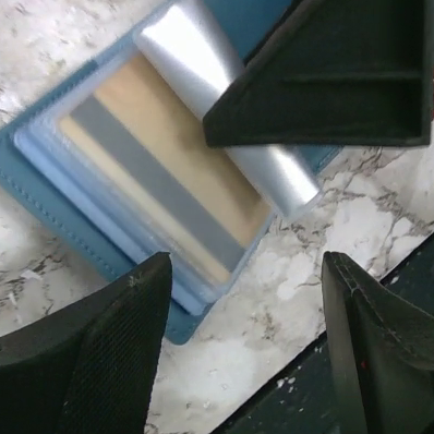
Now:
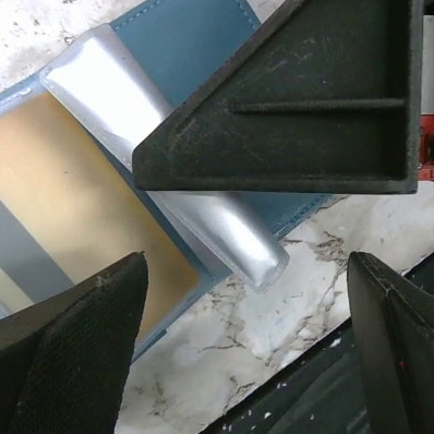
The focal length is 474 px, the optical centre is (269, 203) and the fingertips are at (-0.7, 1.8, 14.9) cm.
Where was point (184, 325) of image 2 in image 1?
[282, 266]
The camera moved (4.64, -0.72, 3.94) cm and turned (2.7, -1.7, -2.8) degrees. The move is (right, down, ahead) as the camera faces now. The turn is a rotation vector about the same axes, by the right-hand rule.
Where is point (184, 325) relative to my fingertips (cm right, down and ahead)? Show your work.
Same point in image 1: (282, 266)
Lens distortion: small
Corrected for the turn = (282, 266) rotated by (-2.7, 1.7, 2.8) degrees = (293, 290)
Shift in x = 293 - 184 = 109 px
Pixels from centre = 293 - 269 = 24 px
Depth = (focal length * move right - pixels from centre * move ahead) / shift = (474 * 4.64 - 24 * 3.94) / 109 = (2199.36 - 94.56) / 109 = 2104.8 / 109 = 19.3 cm
Right of the camera = (x - centre x) * depth / focal length = (184 - 269) * 19.3 / 474 = -3.5 cm
Down from the camera = (y - centre y) * depth / focal length = (325 - 203) * 19.3 / 474 = 5.0 cm
Offset = (right, down, depth) - fingertips = (-3.5, 5.0, 19.3) - (-0.7, 1.8, 14.9) = (-2.8, 3.2, 4.4) cm
Between the fingers? no
